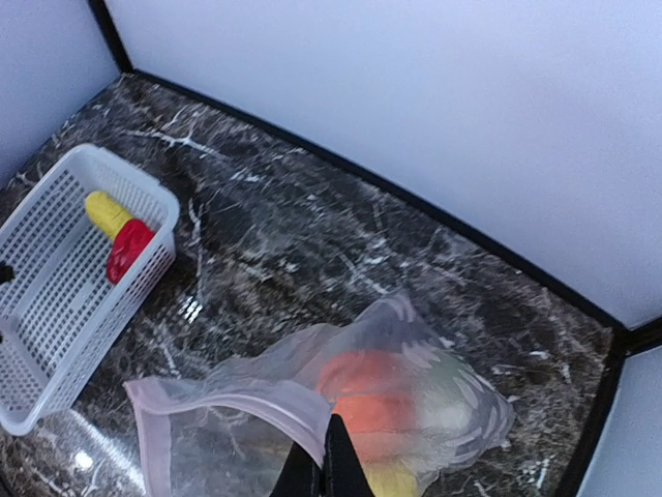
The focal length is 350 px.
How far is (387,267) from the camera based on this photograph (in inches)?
17.51

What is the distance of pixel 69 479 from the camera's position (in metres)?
0.314

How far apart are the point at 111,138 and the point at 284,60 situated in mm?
384

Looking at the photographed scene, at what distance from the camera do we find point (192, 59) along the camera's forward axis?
569mm

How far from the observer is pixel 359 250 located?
457mm

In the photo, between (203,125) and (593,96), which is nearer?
(593,96)

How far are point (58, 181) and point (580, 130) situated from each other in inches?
26.46

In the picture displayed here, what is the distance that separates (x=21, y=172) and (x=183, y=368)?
601 millimetres

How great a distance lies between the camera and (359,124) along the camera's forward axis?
0.473m

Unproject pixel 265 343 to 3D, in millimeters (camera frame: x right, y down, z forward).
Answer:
(-66, 111, 405)

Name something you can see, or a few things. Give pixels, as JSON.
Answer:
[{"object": "pinkish-white zipper strip", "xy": [256, 405]}]

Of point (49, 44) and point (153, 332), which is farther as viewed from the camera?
point (49, 44)

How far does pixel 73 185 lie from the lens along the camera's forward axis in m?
0.449

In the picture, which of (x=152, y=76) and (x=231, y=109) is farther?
(x=152, y=76)

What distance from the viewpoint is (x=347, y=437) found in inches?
3.10

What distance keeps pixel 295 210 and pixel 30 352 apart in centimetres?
45.6

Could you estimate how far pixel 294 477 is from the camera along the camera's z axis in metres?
0.063

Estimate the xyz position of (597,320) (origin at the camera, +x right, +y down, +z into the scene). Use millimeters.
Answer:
(396, 102, 396)
